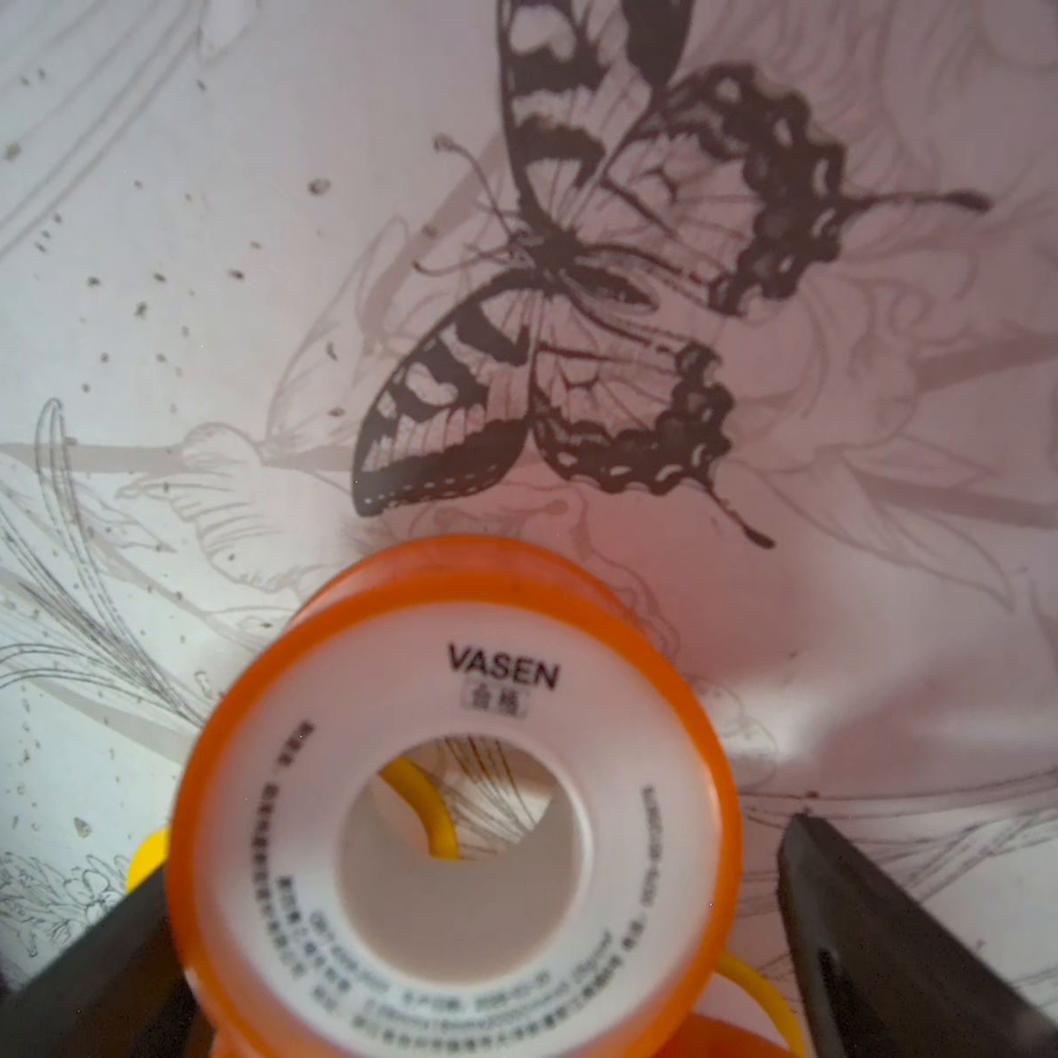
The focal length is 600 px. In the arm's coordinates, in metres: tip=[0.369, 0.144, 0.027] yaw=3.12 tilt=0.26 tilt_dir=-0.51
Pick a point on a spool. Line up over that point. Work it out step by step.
Spool: pixel (351, 945)
Where the gripper would land: (514, 858)
Gap right in the picture ~ -0.017 m
Gap up in the picture ~ 0.004 m
Picture right, in the arm's axes = (cos(yaw), sin(yaw)) = (cos(3.12), sin(3.12)) = (-1.000, 0.022)
Picture up, in the arm's axes = (-sin(yaw), cos(yaw)) = (-0.022, -1.000)
Move = gap right * picture right + gap up * picture up = -0.017 * (-1.000, 0.022) + 0.004 * (-0.022, -1.000) = (0.017, -0.004) m
Goal = tip + move = (0.369, 0.144) + (0.017, -0.004) = (0.386, 0.140) m
Distance to move = sqrt(0.017**2 + (-0.004)**2) = 0.017 m
Lined up before the move (within 0.02 m)? 0.017 < 0.02, so yes
